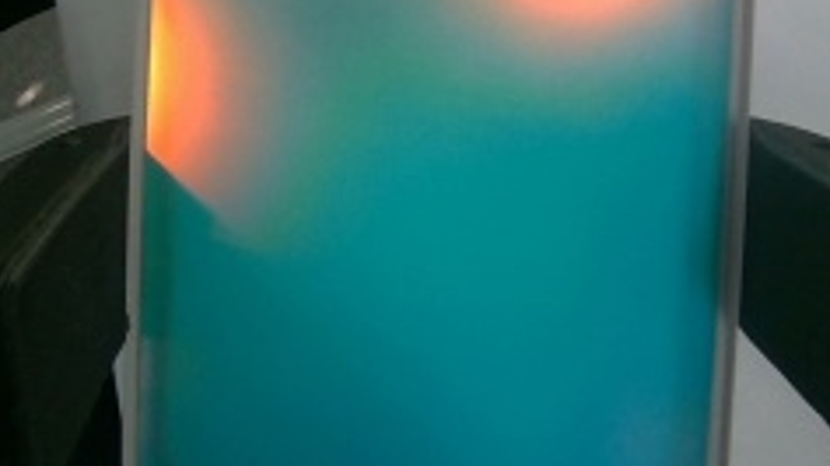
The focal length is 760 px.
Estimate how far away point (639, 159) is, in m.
0.08
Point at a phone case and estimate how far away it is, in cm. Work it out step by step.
Location: (439, 117)
Opposite edges: (136, 119), (745, 128)
Apparent span = sqrt((745 - 136)^2 + (128 - 119)^2) = 609 px
True span ≈ 6.6 cm
Distance = focal length * true span / apparent span = 760 * 6.6 / 609 = 8.2 cm
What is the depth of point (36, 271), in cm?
6.4
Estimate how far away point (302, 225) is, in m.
0.08
